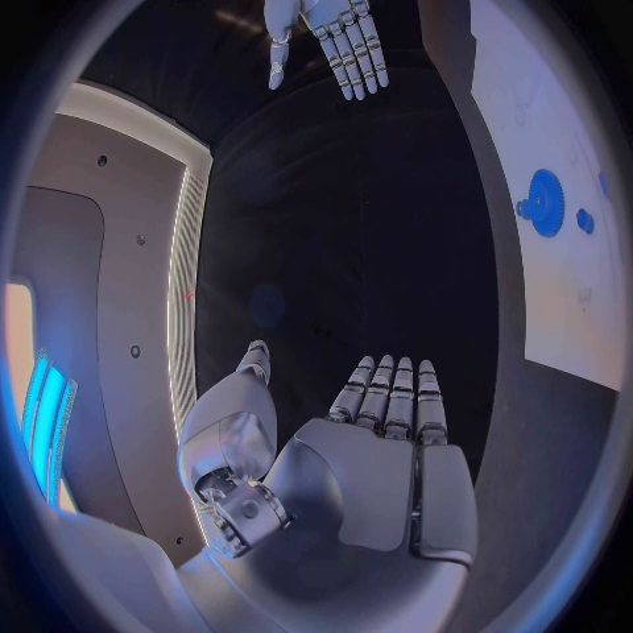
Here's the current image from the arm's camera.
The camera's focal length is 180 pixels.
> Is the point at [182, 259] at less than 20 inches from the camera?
No.
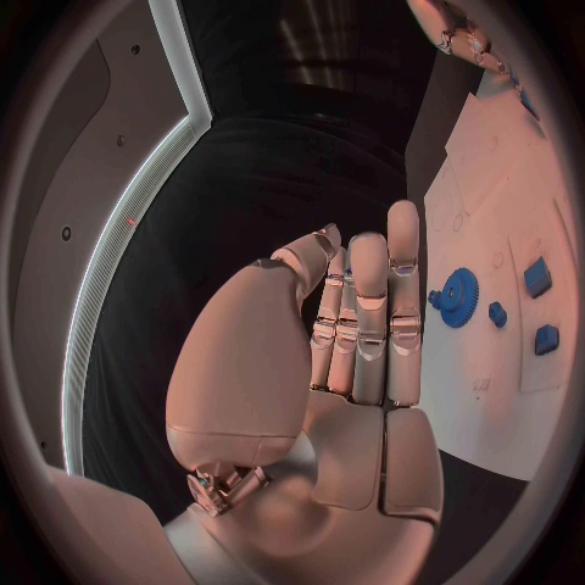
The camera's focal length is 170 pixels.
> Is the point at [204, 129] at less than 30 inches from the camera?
No.
